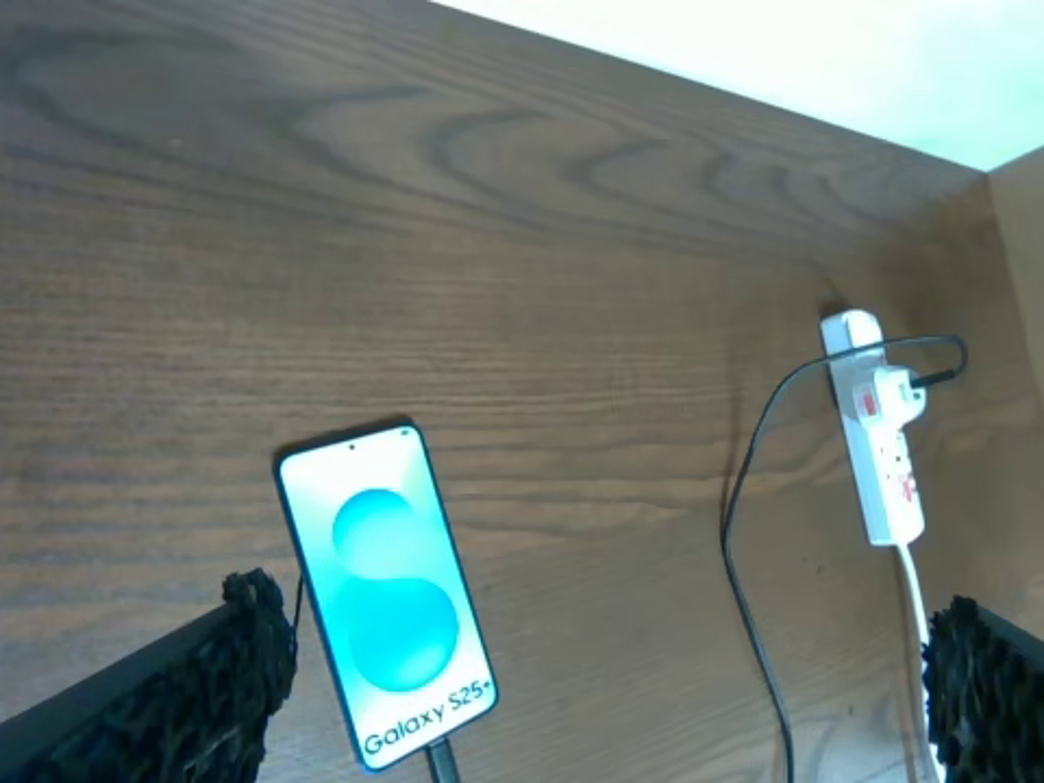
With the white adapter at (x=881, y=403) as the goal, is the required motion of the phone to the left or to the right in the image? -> right
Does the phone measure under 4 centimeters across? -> No.
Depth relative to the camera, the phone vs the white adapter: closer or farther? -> closer
